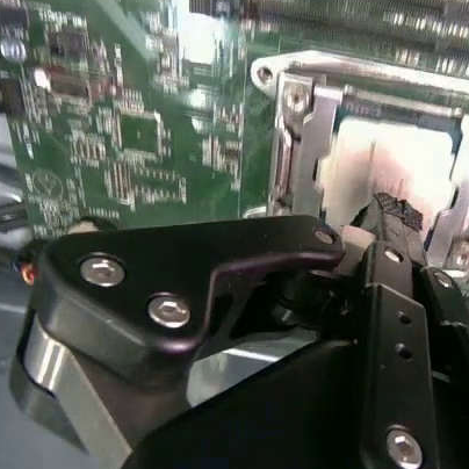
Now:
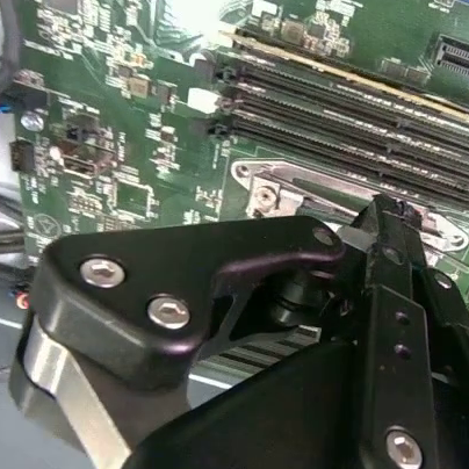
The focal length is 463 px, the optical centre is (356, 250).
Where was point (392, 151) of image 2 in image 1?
[450, 11]
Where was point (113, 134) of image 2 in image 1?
[106, 50]
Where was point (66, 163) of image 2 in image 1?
[55, 87]
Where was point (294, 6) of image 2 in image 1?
out of view
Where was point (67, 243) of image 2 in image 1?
on the gripper
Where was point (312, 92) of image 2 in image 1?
out of view
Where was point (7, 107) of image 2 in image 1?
out of view
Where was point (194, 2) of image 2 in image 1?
out of view
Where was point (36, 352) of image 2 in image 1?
on the gripper
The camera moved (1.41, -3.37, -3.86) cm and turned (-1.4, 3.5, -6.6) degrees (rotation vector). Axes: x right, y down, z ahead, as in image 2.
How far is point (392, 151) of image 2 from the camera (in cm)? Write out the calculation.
Match in image 1: (450, 11)
Lens distortion: small
Without the rotation = (450, 11) rotated by (1.4, -3.5, 6.6) degrees = (449, 10)
Parallax in y = 10 − 151 = -141 px
Pixels from centre = 10 − 250 = -240 px
Depth = (focal length × move down − pixels from centre × move ahead) ÷ parallax = (463 × (-3.37) − (-240) × (-3.86)) ÷ (-141) = (-1560.31 − 926.4) ÷ (-141) = -2486.71 ÷ (-141) = 17.6 cm
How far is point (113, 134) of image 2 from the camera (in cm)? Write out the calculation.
Match in image 1: (106, 50)
Lens distortion: small
Without the rotation = (106, 50) rotated by (1.4, -3.5, 6.6) degrees = (92, -1)
Parallax in y = -1 − 134 = -135 px
Pixels from centre = -1 − 250 = -251 px
Depth = (focal length × move down − pixels from centre × move ahead) ÷ parallax = (463 × (-3.37) − (-251) × (-3.86)) ÷ (-135) = (-1560.31 − 968.86) ÷ (-135) = -2529.17 ÷ (-135) = 18.7 cm
